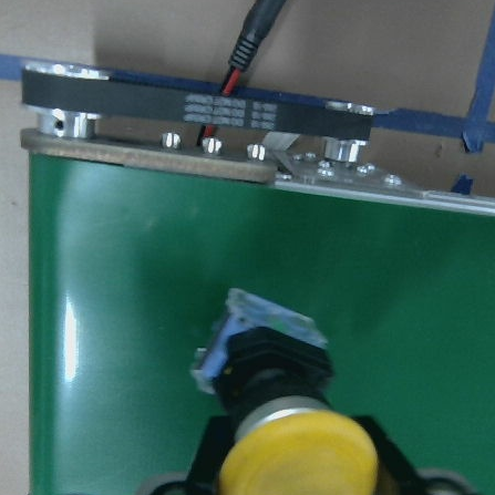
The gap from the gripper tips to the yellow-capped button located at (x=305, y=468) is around 0.033 meters.
